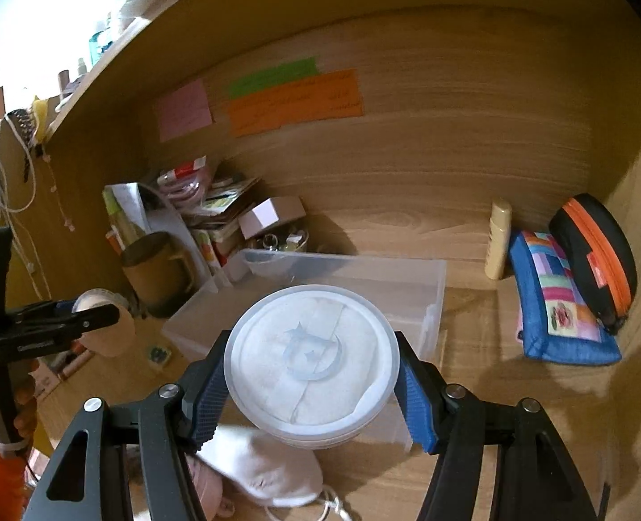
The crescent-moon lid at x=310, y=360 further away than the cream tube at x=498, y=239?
No.

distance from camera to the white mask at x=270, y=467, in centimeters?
12.6 centimeters.

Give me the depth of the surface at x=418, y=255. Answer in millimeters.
392 millimeters.

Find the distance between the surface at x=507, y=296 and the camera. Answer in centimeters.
29.0 centimeters.

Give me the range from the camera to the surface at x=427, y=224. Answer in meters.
0.364 meters.

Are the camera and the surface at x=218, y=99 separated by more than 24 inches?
No.

